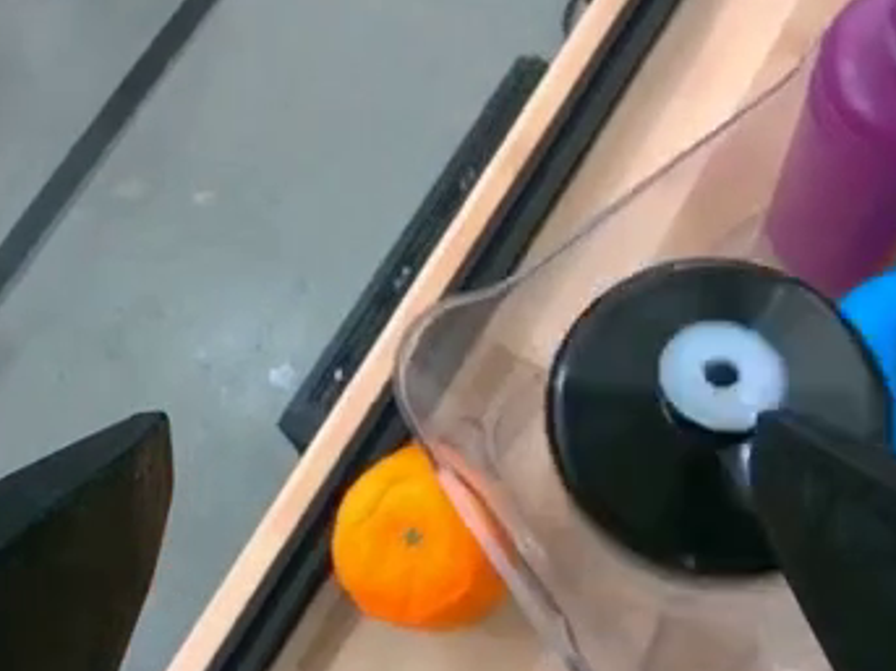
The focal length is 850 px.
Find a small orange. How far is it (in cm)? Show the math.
Position in the image: (419, 578)
Edges: (359, 479), (447, 627)
Apparent span = sqrt((447 - 359)**2 + (627 - 479)**2) = 172 px
True span ~ 6.6 cm
Distance = focal length * true span / apparent span = 850 * 6.6 / 172 = 32.6 cm
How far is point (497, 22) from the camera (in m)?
1.515
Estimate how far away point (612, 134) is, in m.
0.427
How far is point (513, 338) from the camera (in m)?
0.403
